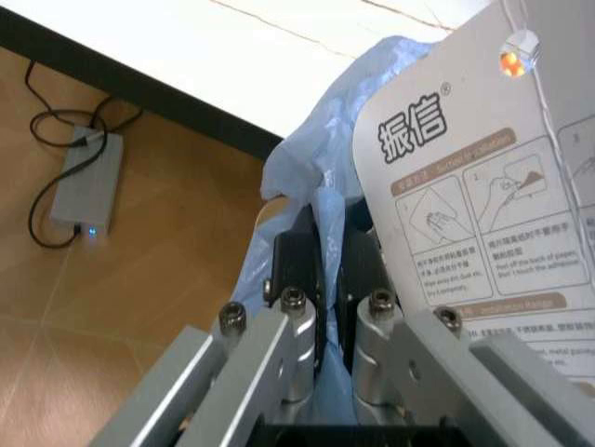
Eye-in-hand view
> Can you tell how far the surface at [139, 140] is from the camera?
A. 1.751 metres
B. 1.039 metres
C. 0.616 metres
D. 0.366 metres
B
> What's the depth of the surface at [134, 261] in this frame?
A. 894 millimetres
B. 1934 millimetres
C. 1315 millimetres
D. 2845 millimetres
A
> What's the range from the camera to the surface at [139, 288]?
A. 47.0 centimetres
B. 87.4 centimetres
B
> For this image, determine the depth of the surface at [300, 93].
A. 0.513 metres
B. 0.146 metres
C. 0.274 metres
C
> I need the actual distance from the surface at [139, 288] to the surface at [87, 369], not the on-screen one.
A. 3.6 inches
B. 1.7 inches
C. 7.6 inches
C
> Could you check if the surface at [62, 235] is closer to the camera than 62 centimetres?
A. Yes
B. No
B
